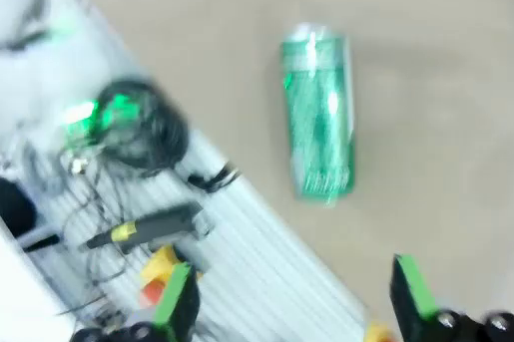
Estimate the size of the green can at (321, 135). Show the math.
Real size ≈ 14.0 cm
Opposite edges: (313, 25), (327, 200)
Size in the image = √((327 - 313)² + (200 - 25)²) = 176 px
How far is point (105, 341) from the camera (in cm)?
9.0
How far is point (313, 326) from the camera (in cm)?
50.9
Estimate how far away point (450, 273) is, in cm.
29.7
